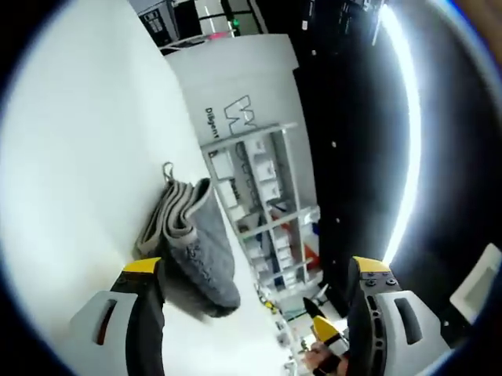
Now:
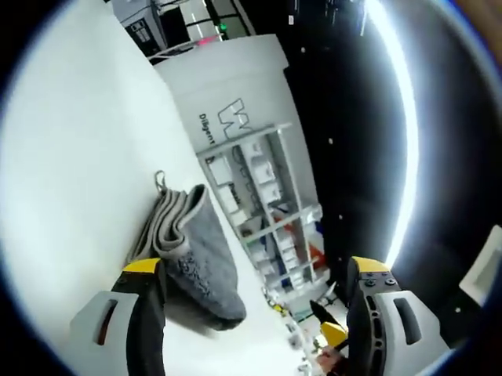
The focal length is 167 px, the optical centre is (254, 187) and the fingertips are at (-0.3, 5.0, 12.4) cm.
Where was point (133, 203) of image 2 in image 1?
[141, 193]
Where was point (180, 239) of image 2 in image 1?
[188, 227]
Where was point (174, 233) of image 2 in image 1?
[182, 222]
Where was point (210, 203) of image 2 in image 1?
[214, 196]
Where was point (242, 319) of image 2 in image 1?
[236, 307]
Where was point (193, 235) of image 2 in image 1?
[198, 225]
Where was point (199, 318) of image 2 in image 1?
[197, 303]
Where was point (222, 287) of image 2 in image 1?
[221, 275]
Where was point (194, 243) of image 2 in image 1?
[200, 232]
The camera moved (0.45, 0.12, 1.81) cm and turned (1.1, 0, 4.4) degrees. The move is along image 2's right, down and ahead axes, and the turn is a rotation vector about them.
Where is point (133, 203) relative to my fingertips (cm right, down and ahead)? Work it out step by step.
In image 1: (141, 193)
Lens distortion: too large to triangulate
Depth ≈ 16.4 cm
Right of the camera ≈ -14.7 cm
Down from the camera ≈ 1.9 cm
Offset = (right, down, depth) - fingertips = (-14.7, 1.9, 16.4) - (-0.3, 5.0, 12.4) = (-14.4, -3.1, 4.0) cm
Between the fingers? no
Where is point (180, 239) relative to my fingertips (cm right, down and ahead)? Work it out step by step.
In image 1: (188, 227)
Lens distortion: too large to triangulate
Depth ≈ 13.3 cm
Right of the camera ≈ -6.5 cm
Down from the camera ≈ 4.6 cm
Offset = (right, down, depth) - fingertips = (-6.5, 4.6, 13.3) - (-0.3, 5.0, 12.4) = (-6.2, -0.4, 0.9) cm
Between the fingers? no
